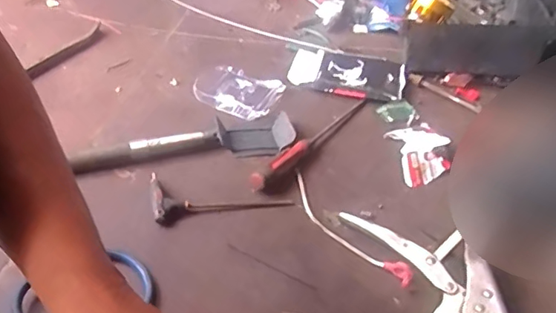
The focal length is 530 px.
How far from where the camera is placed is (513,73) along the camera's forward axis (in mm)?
919

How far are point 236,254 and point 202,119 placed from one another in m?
0.232

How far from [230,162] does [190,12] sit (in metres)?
0.462

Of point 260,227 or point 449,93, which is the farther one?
point 449,93

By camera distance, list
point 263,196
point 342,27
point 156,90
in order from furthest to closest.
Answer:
point 342,27, point 156,90, point 263,196

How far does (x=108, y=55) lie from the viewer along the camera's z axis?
0.860 meters

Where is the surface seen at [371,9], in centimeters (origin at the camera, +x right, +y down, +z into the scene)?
(17.6, -28.5, 108.5)

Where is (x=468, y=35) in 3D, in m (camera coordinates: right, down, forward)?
(0.298, -0.191, 0.903)

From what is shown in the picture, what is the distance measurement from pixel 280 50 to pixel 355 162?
0.322 m

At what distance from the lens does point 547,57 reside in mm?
897

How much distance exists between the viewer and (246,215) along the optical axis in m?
0.607

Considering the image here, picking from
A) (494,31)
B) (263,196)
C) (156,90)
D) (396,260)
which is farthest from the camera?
(494,31)

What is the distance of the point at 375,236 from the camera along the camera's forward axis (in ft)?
1.941

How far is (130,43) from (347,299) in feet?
1.990

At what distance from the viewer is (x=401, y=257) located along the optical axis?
1.859 ft

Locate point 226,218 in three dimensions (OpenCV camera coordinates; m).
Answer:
(-0.061, 0.072, 0.603)

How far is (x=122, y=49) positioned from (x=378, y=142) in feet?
1.502

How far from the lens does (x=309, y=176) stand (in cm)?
68.5

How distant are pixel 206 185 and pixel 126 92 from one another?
23.8 centimetres

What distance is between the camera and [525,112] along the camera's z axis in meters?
0.946

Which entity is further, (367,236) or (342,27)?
(342,27)

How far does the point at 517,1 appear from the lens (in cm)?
110.8
